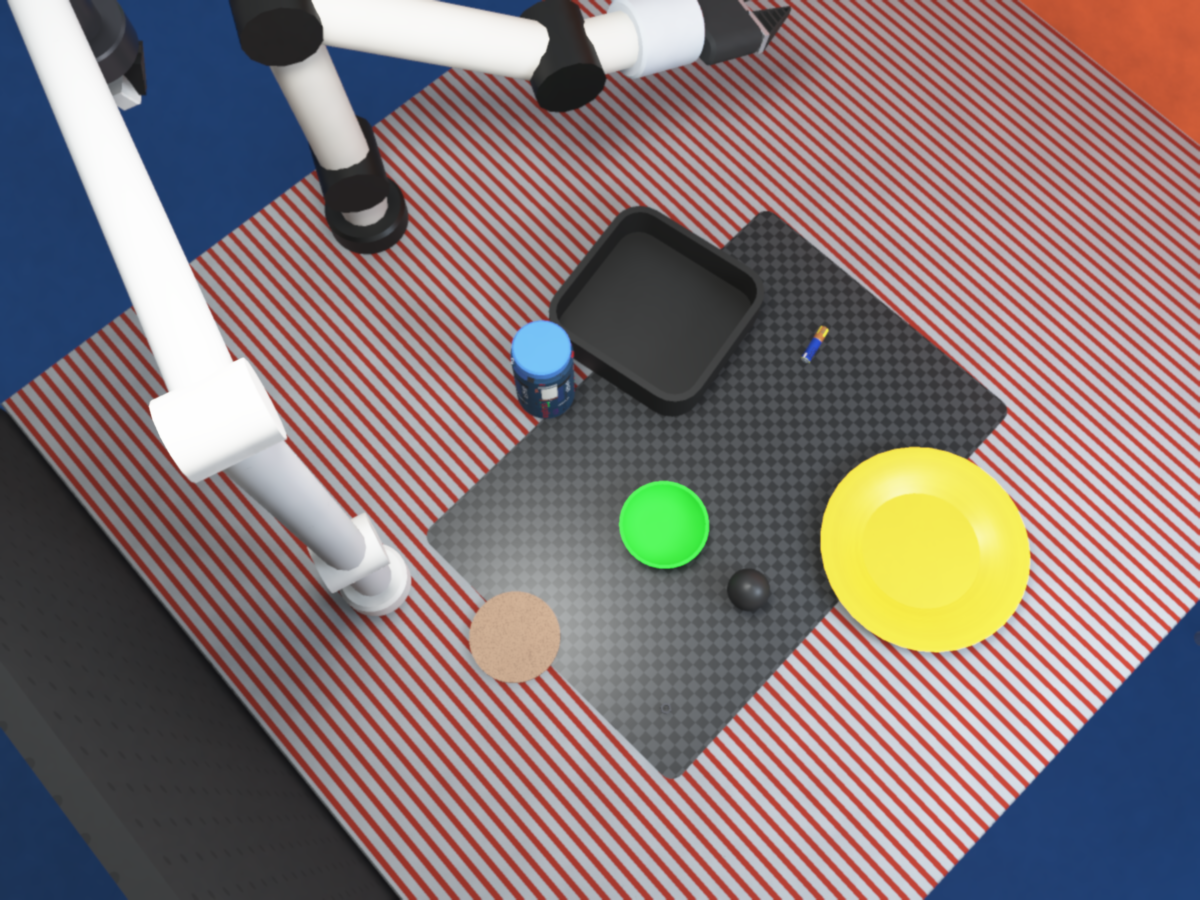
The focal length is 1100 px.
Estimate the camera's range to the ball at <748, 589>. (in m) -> roughly 1.082m
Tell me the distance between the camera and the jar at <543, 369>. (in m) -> roughly 1.061m
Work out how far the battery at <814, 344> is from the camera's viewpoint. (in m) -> roughly 1.198m
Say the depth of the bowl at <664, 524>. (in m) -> roughly 1.141m
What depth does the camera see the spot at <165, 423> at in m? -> roughly 0.609m
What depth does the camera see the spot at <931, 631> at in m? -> roughly 1.101m
